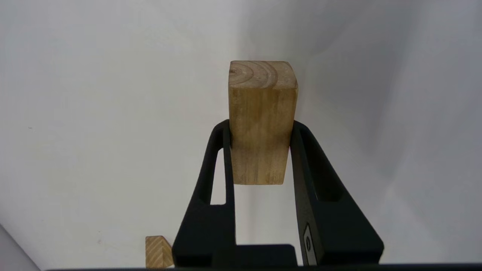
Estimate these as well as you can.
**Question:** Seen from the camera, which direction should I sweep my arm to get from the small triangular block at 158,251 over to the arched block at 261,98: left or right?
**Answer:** right

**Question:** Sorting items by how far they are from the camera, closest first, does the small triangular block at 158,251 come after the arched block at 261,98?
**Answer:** yes

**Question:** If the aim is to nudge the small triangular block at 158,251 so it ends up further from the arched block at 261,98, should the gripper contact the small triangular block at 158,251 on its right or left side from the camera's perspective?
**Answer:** right

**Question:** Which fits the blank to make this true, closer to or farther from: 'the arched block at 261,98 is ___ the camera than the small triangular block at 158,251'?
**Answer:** closer to

